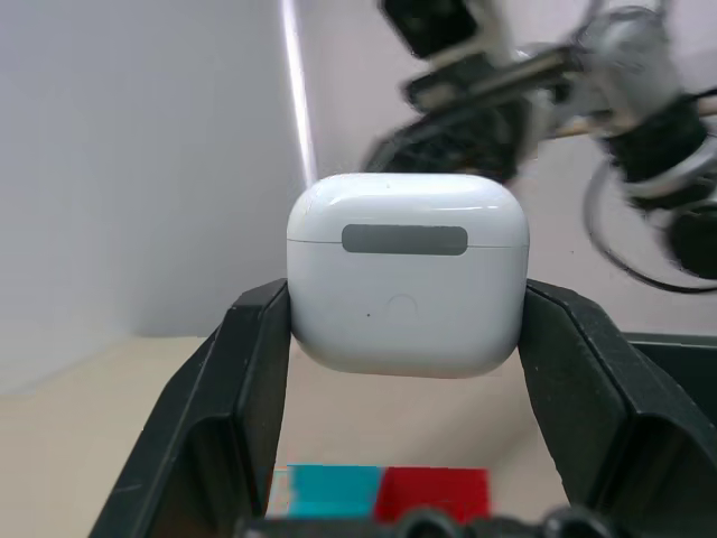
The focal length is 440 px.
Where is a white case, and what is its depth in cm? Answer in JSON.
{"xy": [408, 274], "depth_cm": 8.9}
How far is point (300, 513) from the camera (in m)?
0.304
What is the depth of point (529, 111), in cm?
20.2
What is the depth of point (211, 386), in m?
0.064
